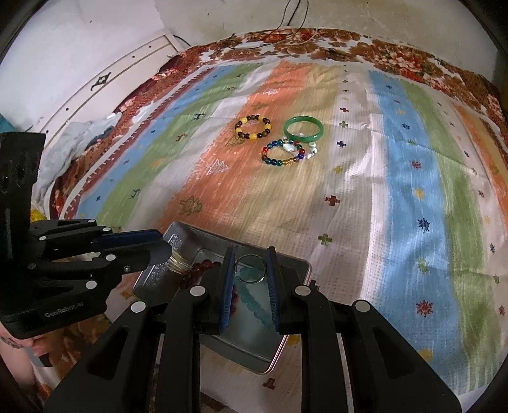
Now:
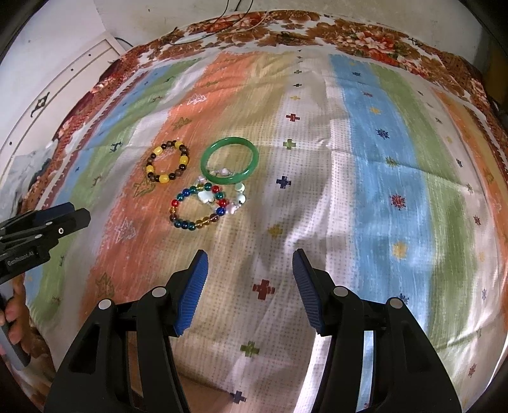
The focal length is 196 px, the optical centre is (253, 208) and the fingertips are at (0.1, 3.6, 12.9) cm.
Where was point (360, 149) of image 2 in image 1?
[390, 133]
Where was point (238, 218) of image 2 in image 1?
[312, 162]
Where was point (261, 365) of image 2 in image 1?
[333, 251]
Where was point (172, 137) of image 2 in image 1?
[254, 113]
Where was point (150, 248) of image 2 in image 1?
[243, 176]
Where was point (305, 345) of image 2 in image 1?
[364, 235]
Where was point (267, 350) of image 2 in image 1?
[337, 239]
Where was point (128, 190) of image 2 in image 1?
[219, 142]
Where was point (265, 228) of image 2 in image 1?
[331, 167]
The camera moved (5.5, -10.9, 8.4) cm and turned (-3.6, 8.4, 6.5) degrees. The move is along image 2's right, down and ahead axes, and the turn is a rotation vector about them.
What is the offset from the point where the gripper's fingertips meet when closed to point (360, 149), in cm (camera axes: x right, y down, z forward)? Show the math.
Same point in image 1: (390, 133)
Lens distortion: too large to triangulate
Estimated depth: about 22.0 cm
Right of the camera: about 14.1 cm
Down from the camera: about -7.6 cm
From the fingertips = (right, down, depth) - fingertips = (14.1, -7.6, 22.0) - (0.1, 3.6, 12.9) = (14.0, -11.2, 9.1) cm
Between the fingers? no
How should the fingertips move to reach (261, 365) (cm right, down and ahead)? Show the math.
Same point in image 1: (333, 251)
Lens distortion: too large to triangulate
Estimated depth: about 12.9 cm
Right of the camera: about 0.7 cm
Down from the camera: about 13.7 cm
From the fingertips = (right, down, depth) - fingertips = (0.7, 13.7, 12.9) - (0.1, 3.6, 12.9) = (0.6, 10.1, 0.0) cm
Between the fingers? no
